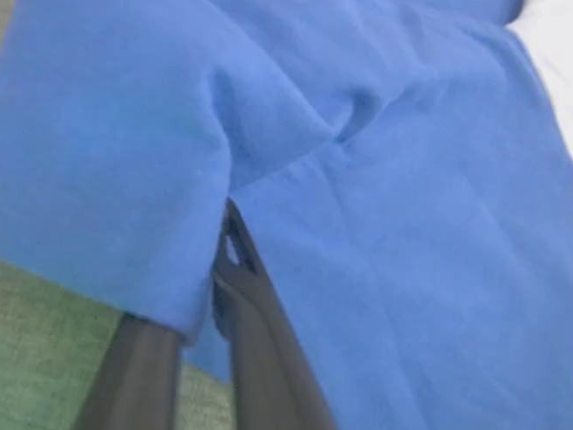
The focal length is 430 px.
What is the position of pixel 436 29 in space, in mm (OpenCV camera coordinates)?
(53, -67, 165)

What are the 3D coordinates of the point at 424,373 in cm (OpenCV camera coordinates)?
(4.0, 4.7, 14.2)

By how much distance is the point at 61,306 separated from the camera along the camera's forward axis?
0.304 feet

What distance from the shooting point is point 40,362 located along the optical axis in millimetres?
89

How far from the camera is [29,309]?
8.9 cm

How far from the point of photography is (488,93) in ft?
0.57

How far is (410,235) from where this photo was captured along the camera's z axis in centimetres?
14.7

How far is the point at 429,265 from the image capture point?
14.8cm

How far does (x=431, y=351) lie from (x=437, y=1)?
130 millimetres

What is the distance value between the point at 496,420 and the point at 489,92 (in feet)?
0.37

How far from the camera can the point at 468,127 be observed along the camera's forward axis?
168 mm

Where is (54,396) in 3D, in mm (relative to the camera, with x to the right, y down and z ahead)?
(-51, 41, 90)

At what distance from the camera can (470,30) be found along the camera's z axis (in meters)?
0.17

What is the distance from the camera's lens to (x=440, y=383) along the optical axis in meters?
0.14
